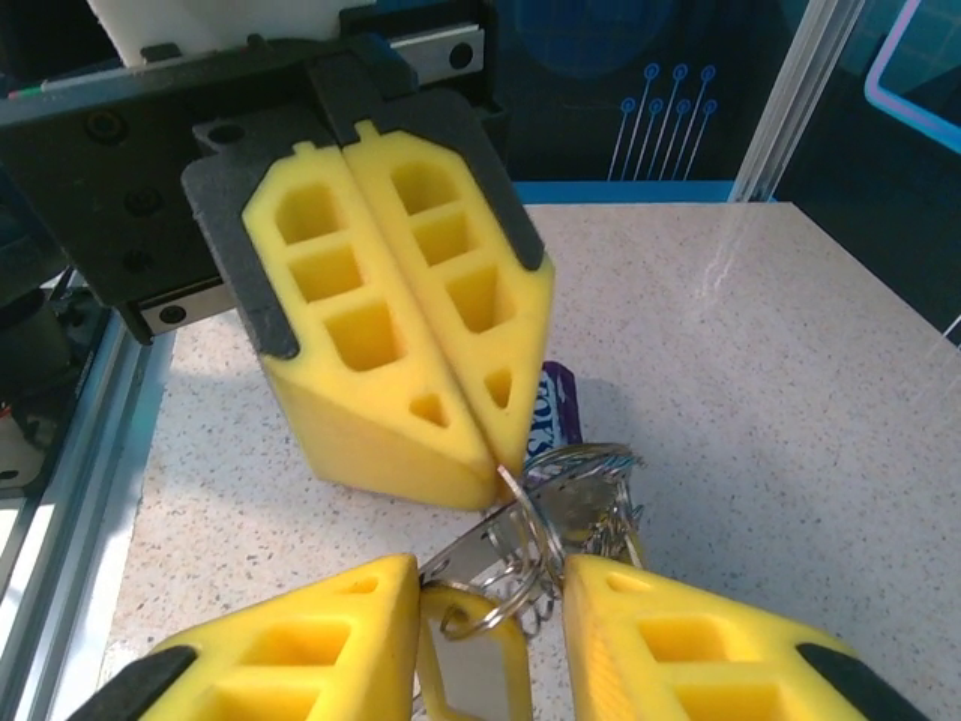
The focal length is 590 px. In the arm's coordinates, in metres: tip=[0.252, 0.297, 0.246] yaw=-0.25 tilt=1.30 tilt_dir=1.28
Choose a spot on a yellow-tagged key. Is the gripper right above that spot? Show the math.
Yellow-tagged key: at (469, 657)
Going straight down, the gripper lands at: (490, 589)
Offset right in the image ≈ -0.002 m
Offset up in the image ≈ -0.005 m
Image right, in the arm's axes = (cos(yaw), sin(yaw)) = (cos(-0.25), sin(-0.25)) = (0.969, -0.247)
Image up, in the arm's axes = (-sin(yaw), cos(yaw)) = (0.247, 0.969)
Move = offset right × image right + offset up × image up = -0.002 × (0.969, -0.247) + (-0.005) × (0.247, 0.969) = (-0.003, -0.004) m
Target = tip + move = (0.252, 0.297) + (-0.003, -0.004) = (0.249, 0.293) m
Distance to move = √((-0.003)² + (-0.004)²) = 0.005 m
Lined up (within 0.02 m)? 0.005 < 0.02, so yes
